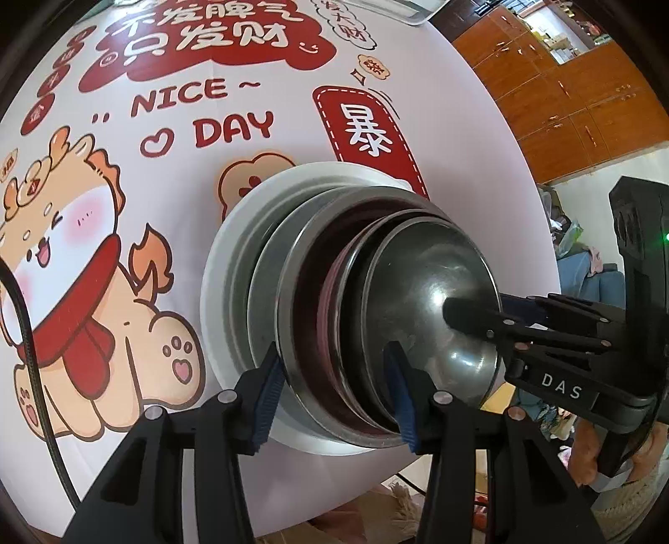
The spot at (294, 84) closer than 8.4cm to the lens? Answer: Nope.
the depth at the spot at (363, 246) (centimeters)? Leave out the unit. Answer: 10.6
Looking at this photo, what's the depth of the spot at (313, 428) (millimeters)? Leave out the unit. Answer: 155
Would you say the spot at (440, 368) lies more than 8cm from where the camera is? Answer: Yep.
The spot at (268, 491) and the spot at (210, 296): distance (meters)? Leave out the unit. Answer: 0.159
